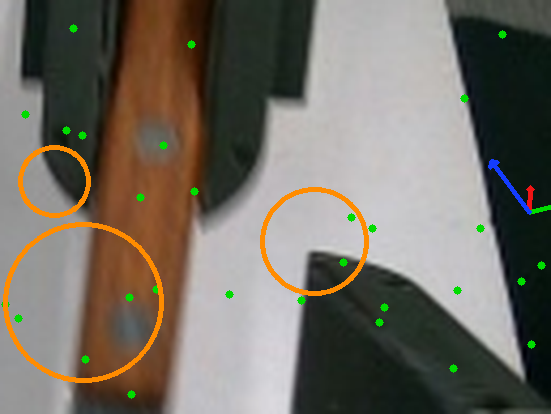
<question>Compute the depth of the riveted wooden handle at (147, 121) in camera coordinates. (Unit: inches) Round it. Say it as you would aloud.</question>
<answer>five inches</answer>
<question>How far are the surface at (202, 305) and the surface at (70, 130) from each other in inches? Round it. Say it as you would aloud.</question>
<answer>two inches</answer>
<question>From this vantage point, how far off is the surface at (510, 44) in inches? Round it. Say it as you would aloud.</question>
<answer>fourteen inches</answer>
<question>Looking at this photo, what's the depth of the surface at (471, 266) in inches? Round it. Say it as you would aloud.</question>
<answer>eight inches</answer>
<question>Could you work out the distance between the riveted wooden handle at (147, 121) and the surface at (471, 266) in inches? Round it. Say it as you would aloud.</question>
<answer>three inches</answer>
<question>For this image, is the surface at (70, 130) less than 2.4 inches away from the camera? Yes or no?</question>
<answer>no</answer>
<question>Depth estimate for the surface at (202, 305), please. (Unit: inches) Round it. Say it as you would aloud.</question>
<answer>seven inches</answer>
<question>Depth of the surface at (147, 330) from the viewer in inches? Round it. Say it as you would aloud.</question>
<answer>five inches</answer>
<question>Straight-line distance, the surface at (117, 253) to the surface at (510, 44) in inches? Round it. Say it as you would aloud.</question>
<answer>eleven inches</answer>
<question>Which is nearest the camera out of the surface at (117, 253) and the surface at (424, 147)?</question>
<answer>the surface at (117, 253)</answer>
